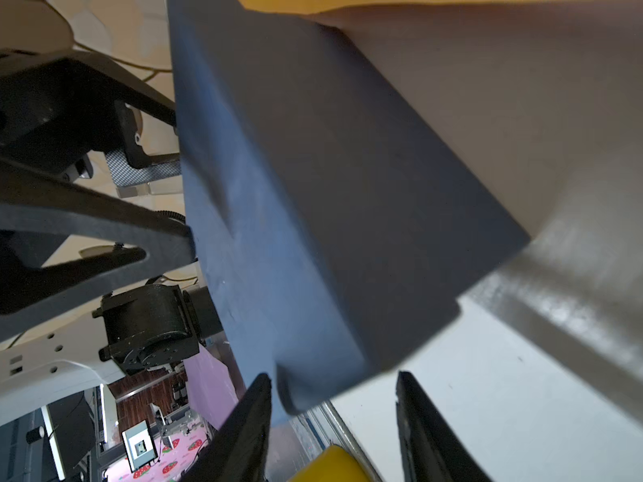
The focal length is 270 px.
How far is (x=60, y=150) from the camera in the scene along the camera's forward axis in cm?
15.3

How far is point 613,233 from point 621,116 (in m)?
0.028

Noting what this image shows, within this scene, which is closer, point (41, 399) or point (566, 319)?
point (566, 319)

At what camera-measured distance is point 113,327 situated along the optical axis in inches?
12.24

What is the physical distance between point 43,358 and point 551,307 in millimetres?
405

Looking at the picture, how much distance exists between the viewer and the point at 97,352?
0.968ft

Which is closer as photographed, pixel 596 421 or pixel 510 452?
pixel 596 421

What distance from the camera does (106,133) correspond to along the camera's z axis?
0.533 feet

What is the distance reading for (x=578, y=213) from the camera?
7.3 centimetres

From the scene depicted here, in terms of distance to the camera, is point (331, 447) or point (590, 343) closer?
point (590, 343)

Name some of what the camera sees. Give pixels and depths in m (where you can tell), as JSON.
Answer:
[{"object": "box", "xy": [334, 209]}, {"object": "tabletop", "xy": [523, 396], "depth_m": 0.100}]

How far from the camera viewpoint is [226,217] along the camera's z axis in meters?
0.100

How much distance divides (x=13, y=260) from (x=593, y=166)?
200 millimetres

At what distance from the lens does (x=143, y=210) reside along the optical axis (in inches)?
4.28

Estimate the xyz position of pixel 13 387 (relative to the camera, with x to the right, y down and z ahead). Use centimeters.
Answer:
(-28.4, 12.6, 26.5)

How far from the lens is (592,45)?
0.205 feet

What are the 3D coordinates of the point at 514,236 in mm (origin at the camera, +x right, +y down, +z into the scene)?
(62, -1, 84)
